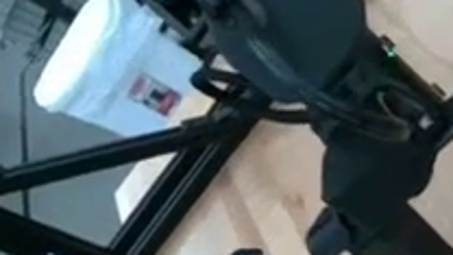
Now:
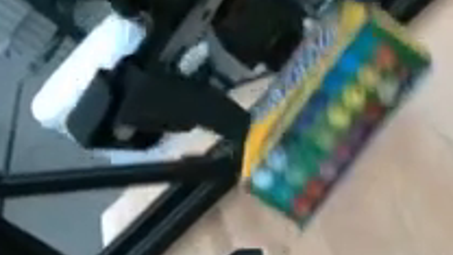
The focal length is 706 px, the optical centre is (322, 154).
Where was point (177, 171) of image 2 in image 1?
[181, 137]
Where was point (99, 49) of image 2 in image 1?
[90, 25]
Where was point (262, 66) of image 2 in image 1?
hidden
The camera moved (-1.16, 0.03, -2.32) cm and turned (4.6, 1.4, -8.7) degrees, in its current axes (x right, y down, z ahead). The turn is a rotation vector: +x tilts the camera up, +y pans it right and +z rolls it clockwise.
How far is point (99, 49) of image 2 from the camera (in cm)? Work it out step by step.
Match in image 1: (90, 25)
Lens distortion: small
Corrected for the turn = (90, 25) rotated by (-4.6, -1.4, 8.7) degrees = (92, 47)
Disparity in x = 92 - 99 = -7 px, too small to triangulate
Depth ≈ 227.9 cm
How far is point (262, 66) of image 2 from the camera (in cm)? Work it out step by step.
Match in image 1: hidden, so can't triangulate
Depth ≈ 76.4 cm
